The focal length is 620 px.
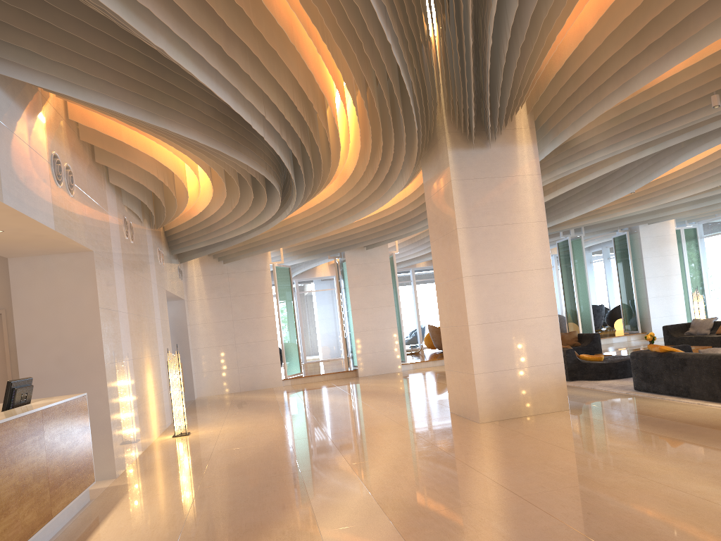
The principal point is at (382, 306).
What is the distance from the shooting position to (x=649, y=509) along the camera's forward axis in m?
4.06

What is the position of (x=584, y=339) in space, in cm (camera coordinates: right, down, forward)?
(496, 82, 1534)

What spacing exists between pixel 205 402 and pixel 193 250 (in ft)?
12.1

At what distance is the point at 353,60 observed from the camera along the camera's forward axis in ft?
20.6

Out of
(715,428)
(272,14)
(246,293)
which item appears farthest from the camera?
(246,293)

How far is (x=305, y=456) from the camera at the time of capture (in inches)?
280

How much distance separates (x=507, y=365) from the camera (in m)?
8.04

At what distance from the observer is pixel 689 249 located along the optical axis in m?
20.1

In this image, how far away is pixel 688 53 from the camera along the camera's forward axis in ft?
18.8

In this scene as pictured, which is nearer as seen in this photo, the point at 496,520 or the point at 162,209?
the point at 496,520

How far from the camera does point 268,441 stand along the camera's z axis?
842cm

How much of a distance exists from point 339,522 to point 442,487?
1029mm

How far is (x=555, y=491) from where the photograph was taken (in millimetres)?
4694

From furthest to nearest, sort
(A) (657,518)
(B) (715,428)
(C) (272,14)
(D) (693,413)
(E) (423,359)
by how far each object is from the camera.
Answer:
(E) (423,359) → (D) (693,413) → (B) (715,428) → (C) (272,14) → (A) (657,518)

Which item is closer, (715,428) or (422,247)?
(715,428)

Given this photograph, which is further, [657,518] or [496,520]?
[496,520]

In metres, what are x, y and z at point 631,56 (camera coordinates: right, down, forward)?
(2.41, -2.41, 6.03)

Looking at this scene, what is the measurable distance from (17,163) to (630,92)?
5.86 meters

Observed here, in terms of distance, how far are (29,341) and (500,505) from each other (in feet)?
18.0

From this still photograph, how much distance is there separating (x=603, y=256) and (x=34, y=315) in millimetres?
22948

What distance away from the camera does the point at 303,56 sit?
19.1 ft

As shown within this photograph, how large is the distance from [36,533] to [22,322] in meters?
3.20

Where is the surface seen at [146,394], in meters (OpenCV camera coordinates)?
(-3.57, 1.34, 9.47)
